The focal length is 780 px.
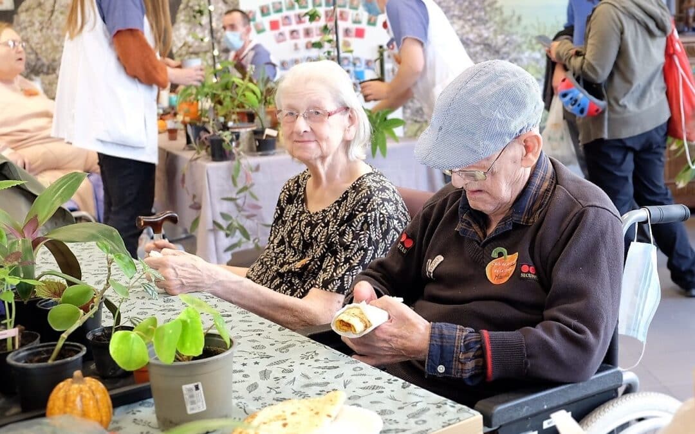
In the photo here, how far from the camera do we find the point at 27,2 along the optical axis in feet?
19.1

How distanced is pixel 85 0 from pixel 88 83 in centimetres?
33

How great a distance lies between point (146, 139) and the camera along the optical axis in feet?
10.8

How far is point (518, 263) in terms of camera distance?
4.72 feet

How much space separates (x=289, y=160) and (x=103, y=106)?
0.80m

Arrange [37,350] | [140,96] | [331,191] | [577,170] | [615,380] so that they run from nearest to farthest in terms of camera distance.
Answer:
1. [37,350]
2. [615,380]
3. [331,191]
4. [140,96]
5. [577,170]

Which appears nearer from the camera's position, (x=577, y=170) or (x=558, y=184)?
(x=558, y=184)

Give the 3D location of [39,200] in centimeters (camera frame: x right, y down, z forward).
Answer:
(-49, -3, 123)

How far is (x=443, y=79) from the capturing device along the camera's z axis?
340 centimetres

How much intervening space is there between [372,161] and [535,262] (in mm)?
2060

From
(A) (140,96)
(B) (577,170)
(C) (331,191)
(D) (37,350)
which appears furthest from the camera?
(B) (577,170)

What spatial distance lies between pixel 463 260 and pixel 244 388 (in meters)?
0.58

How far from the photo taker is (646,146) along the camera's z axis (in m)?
3.68

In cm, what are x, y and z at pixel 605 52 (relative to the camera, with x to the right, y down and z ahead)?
(115, -73, 346)

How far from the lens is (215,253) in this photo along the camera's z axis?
3293 mm

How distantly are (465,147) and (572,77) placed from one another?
2.38m

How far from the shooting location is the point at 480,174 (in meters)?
1.48

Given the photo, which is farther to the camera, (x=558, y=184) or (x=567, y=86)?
(x=567, y=86)

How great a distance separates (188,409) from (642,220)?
0.97 meters

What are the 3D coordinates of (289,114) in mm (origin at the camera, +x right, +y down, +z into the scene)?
(-161, -283, 2154)

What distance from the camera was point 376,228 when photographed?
6.25 ft

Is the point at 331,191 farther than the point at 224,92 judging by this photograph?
No

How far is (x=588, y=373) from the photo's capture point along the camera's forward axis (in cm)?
129
